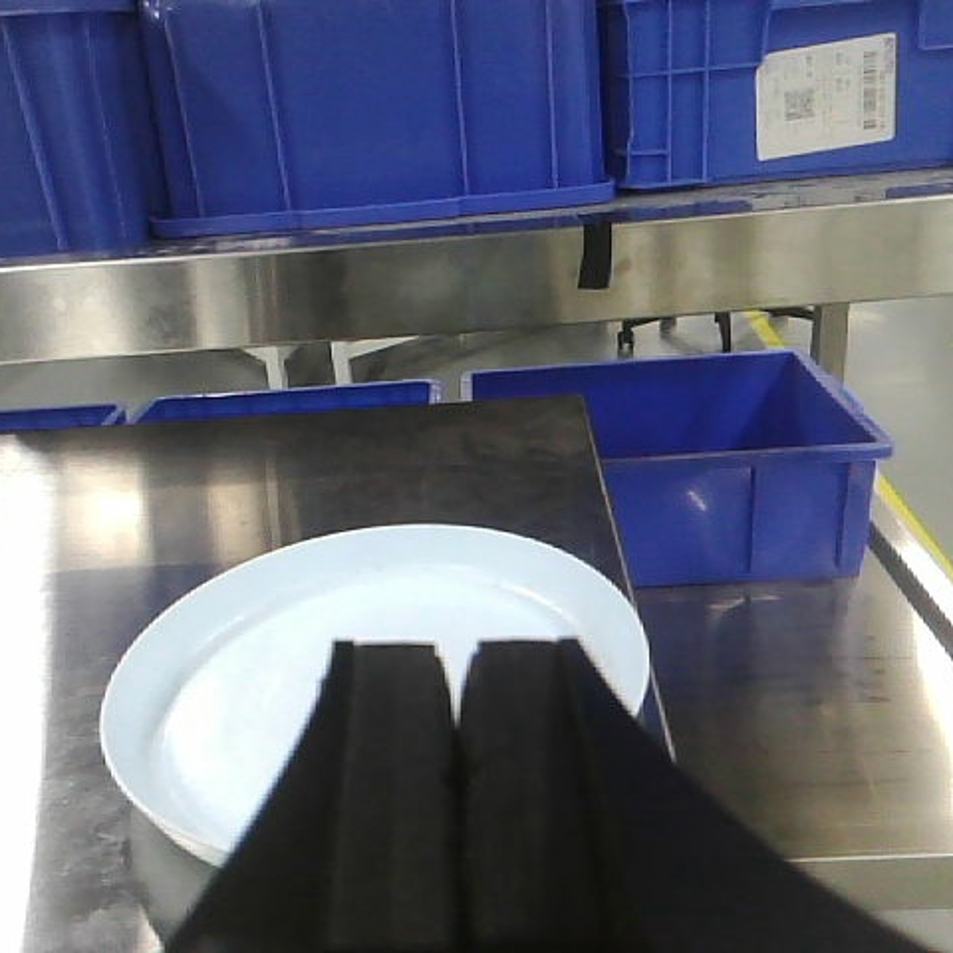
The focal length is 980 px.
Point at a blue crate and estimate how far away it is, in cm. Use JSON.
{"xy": [739, 457], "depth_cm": 107.4}
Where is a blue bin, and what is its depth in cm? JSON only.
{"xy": [306, 114], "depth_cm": 73.3}
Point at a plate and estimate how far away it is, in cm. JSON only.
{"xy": [209, 699], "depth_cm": 35.8}
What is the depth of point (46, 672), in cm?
38.8
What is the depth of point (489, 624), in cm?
39.2
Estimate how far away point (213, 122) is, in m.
0.74
